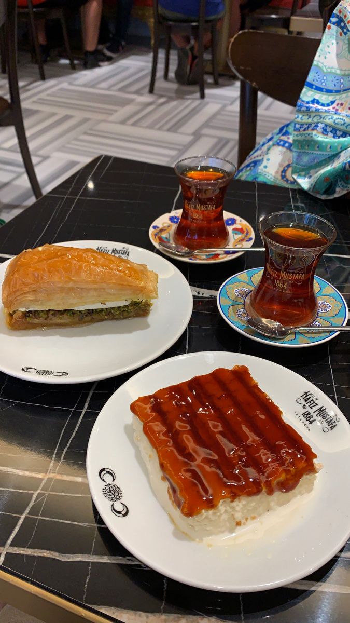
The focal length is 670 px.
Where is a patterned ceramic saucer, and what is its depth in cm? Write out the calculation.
Position in the image: (294, 339)
Edge pixels: (217, 300), (347, 320)
Apparent size = sqrt((347 - 217)^2 + (320 - 300)^2) = 132 px
Actual size: about 9.9 cm
Depth = focal length * actual size / apparent size = 670 * 9.9 / 132 = 50.2 cm
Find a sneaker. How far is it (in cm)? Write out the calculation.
Position in the image: (183, 65)
Edge pixels: (180, 83), (185, 47)
Apparent size = sqrt((185 - 180)^2 + (83 - 47)^2) = 36 px
Actual size: about 10.5 cm
Depth = focal length * actual size / apparent size = 670 * 10.5 / 36 = 195.4 cm
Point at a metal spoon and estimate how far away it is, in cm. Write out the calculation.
Position in the image: (223, 249)
Edge pixels: (159, 248), (346, 255)
Apparent size = sqrt((346 - 159)^2 + (255 - 248)^2) = 187 px
Actual size: about 15.8 cm
Depth = focal length * actual size / apparent size = 670 * 15.8 / 187 = 56.6 cm
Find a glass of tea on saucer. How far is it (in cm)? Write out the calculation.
Position in the image: (290, 267)
Edge pixels: (278, 321), (302, 212)
Apparent size = sqrt((302 - 278)^2 + (321 - 212)^2) = 112 px
Actual size: about 8.0 cm
Depth = focal length * actual size / apparent size = 670 * 8.0 / 112 = 47.9 cm
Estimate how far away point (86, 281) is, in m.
0.499
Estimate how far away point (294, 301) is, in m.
0.484
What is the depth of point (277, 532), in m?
0.366
